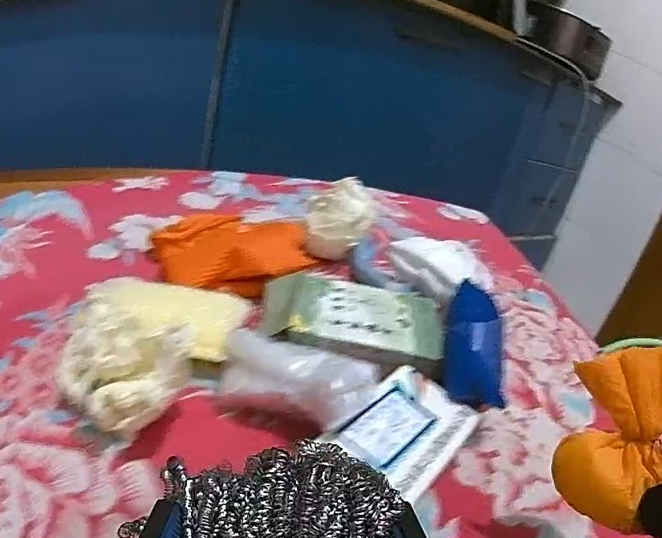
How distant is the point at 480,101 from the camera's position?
0.980 meters

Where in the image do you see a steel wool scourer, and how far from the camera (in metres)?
(291, 534), 0.092 metres

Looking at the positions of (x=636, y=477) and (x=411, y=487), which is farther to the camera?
(x=411, y=487)

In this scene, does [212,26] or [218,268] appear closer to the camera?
[218,268]

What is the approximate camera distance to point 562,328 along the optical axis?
376mm

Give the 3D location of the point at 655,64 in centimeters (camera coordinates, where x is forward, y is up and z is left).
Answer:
(118.8, 68.4, -97.5)

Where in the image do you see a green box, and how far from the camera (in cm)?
(355, 317), 27.2 cm

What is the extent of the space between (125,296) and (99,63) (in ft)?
1.403

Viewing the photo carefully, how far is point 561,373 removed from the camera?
318mm

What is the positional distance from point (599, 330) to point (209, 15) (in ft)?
4.730

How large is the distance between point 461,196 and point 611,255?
665 mm

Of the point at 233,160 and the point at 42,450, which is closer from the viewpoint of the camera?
the point at 42,450

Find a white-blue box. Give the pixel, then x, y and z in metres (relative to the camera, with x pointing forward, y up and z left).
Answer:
(395, 429), at (0.212, -0.071, -0.030)

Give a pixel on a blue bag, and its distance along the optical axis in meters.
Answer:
(476,345), 0.242 meters

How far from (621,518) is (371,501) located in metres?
0.103

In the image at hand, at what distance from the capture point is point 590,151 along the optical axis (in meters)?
1.404

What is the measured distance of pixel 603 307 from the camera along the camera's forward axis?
4.772 ft

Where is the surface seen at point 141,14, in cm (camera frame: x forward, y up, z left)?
(52.8, 33.0, 21.9)

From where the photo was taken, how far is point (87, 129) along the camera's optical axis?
562 mm

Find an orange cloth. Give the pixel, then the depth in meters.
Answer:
(227,253), 0.288 meters

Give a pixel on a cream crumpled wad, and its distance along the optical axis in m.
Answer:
(123, 357), 0.191 m

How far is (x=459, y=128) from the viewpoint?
0.986 m

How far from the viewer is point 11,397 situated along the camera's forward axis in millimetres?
198
